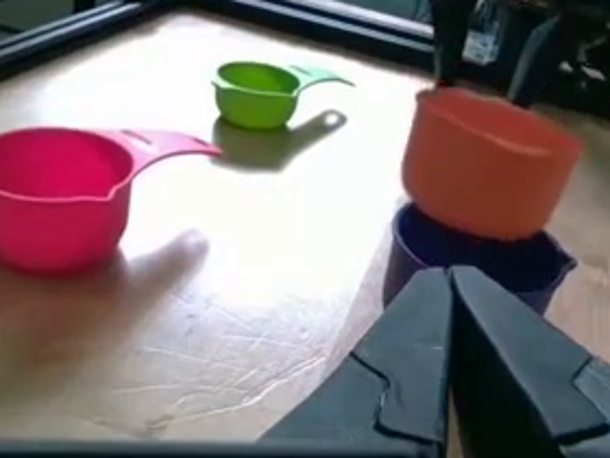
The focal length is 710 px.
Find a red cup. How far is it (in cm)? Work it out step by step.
Pixel: (44, 177)
Edges: (86, 131), (86, 267)
Span in pixels = 267 - 131 = 136 px
Actual span ≈ 7.3 cm
Distance from the camera = focal length * actual span / span in pixels = 710 * 7.3 / 136 = 38.1 cm
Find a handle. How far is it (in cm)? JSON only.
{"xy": [186, 145], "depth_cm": 42.2}
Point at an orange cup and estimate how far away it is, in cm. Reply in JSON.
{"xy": [495, 179], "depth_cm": 31.1}
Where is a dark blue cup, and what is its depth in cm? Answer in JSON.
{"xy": [452, 247], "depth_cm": 33.0}
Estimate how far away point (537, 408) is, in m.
0.065
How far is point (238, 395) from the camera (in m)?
0.302
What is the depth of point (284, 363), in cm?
32.5
